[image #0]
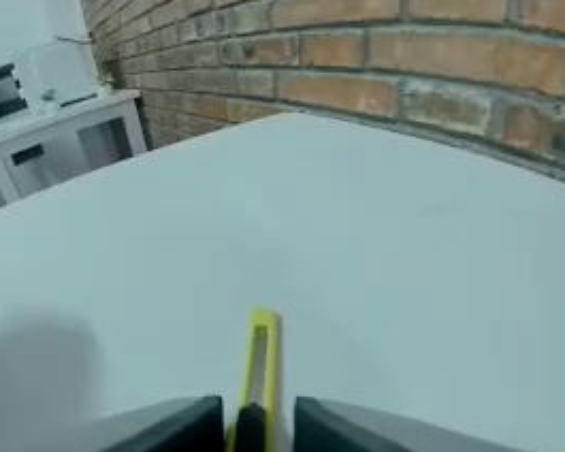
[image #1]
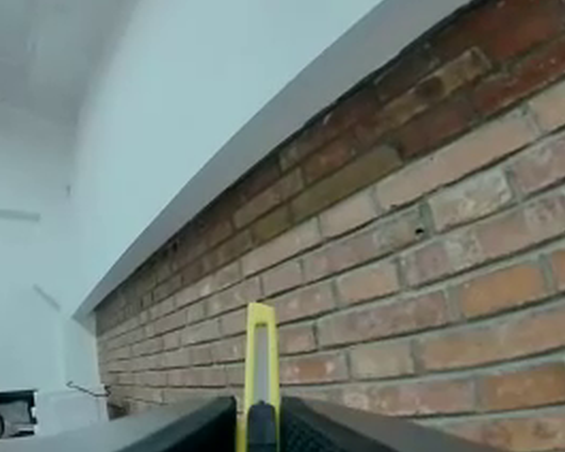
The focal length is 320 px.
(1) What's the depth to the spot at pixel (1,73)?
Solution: 177.1 cm
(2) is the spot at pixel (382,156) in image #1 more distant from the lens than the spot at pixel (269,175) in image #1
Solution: no
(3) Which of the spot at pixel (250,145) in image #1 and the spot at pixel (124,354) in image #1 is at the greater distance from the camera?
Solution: the spot at pixel (124,354) in image #1
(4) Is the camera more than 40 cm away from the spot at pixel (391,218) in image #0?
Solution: no
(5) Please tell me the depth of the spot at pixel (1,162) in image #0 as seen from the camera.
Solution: 82.9 cm
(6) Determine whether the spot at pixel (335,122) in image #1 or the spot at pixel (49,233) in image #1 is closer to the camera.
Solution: the spot at pixel (335,122) in image #1
